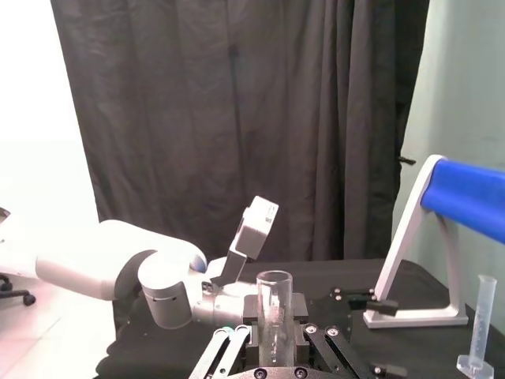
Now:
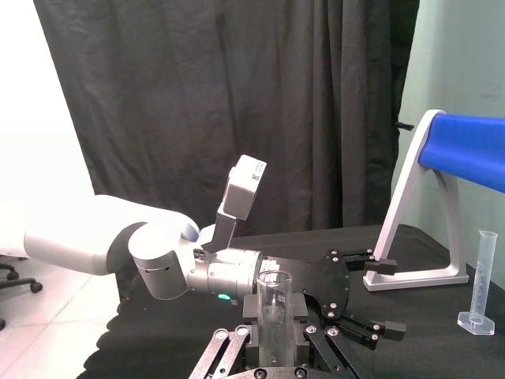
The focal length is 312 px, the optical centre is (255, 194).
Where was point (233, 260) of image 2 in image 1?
[239, 293]
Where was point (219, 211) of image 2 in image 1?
[231, 248]
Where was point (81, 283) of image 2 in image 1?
[75, 298]
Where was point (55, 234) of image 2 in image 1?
[67, 257]
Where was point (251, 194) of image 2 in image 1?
[263, 236]
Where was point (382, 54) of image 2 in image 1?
[387, 94]
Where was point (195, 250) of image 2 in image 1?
[203, 283]
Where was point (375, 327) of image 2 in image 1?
[377, 370]
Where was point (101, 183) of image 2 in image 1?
[104, 200]
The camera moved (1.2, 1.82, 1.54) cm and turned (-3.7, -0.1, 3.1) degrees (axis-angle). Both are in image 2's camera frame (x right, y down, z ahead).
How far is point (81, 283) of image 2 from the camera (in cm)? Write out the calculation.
Match in image 1: (75, 298)
Lens distortion: small
Corrected for the turn = (75, 298) rotated by (3.7, 0.1, -3.1) degrees = (85, 285)
Shift in x = 85 - 81 = 4 px, too small to triangulate
Depth ≈ 192.7 cm
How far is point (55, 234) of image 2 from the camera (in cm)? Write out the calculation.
Match in image 1: (67, 257)
Lens distortion: small
Corrected for the turn = (67, 257) rotated by (3.7, 0.1, -3.1) degrees = (73, 246)
Shift in x = 73 - 55 = 18 px
Pixels from centre = 73 - 255 = -182 px
Depth = (focal length × move right - pixels from centre × move ahead) / shift = (312 × 1.2 - (-182) × 1.54) / 18 = (374.4 - (-280.28)) / 18 = 654.68 / 18 = 36.4 cm
